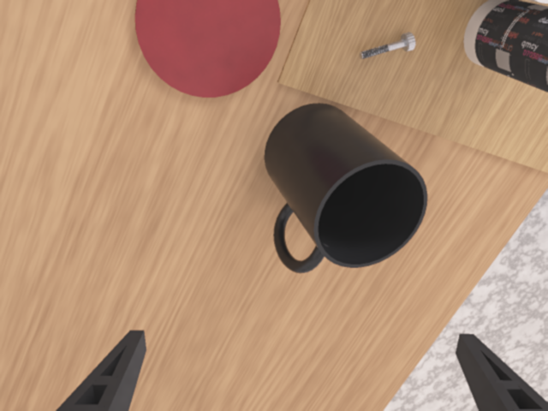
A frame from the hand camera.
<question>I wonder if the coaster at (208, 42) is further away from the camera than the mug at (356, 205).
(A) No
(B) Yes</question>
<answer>A</answer>
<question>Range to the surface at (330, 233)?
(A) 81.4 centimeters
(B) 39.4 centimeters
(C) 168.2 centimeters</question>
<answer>B</answer>
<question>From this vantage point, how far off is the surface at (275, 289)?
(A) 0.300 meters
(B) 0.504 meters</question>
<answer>B</answer>
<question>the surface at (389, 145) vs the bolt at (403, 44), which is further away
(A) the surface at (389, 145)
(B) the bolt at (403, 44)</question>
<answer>A</answer>
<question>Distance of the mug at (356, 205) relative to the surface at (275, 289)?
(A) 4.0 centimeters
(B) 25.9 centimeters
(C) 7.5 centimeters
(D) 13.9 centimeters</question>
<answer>D</answer>
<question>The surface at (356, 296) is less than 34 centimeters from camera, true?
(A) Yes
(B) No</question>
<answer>B</answer>
